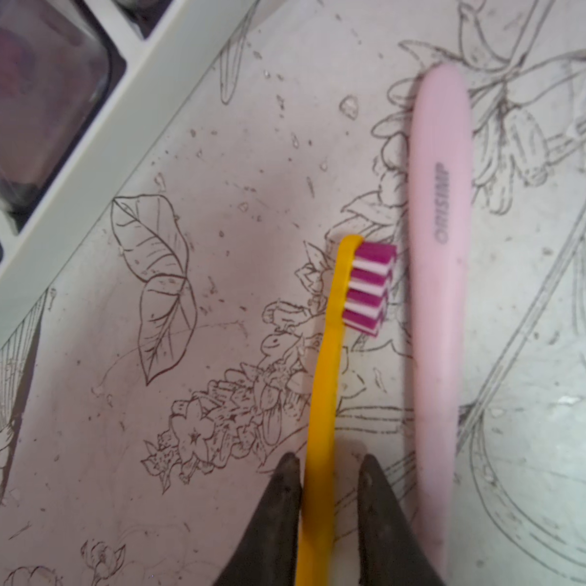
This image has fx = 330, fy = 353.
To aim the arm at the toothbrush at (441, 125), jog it 2.8 centimeters to the right and 8.5 centimeters up.
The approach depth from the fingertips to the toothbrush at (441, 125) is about 2.7 centimeters.
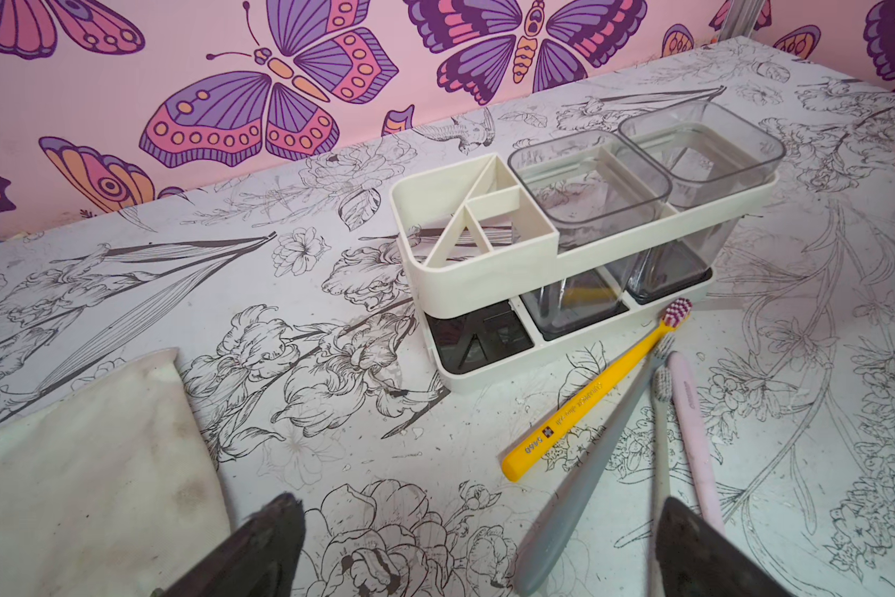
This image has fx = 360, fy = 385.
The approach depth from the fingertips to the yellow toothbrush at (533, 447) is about 9.8 centimeters.
